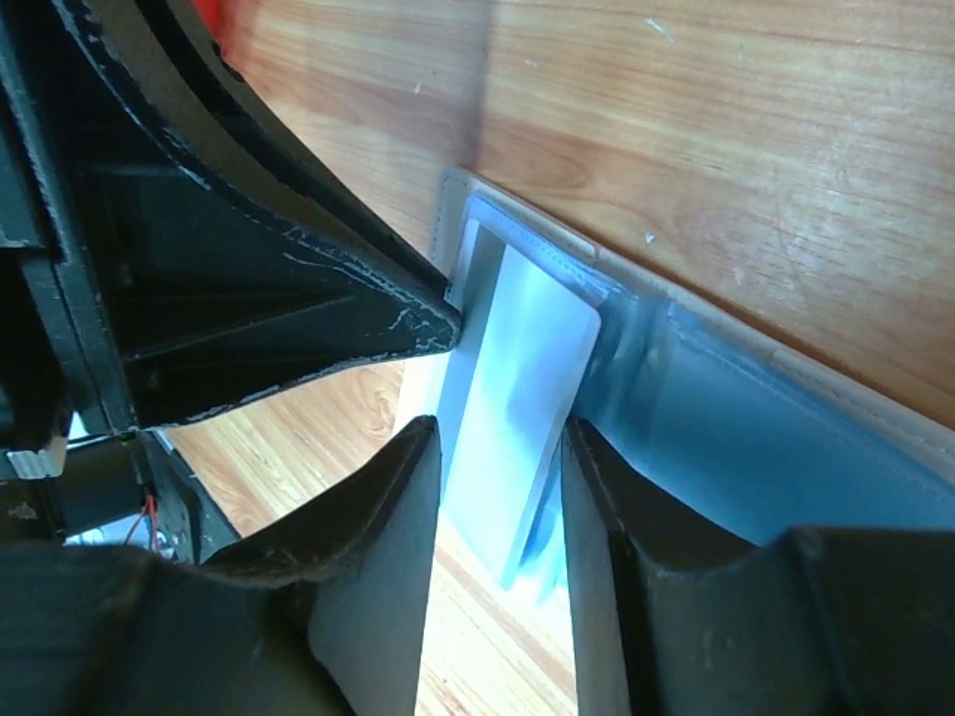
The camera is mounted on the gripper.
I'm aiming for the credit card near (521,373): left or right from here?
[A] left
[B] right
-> B
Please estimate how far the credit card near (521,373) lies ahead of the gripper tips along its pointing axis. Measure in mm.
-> 16 mm
